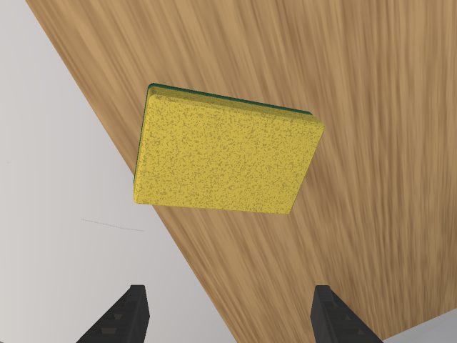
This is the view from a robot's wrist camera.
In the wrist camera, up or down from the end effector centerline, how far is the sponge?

up: 1.2 centimetres

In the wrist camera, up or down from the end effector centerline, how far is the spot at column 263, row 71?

up: 5.4 centimetres

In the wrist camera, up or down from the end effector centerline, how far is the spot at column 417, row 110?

up: 1.8 centimetres

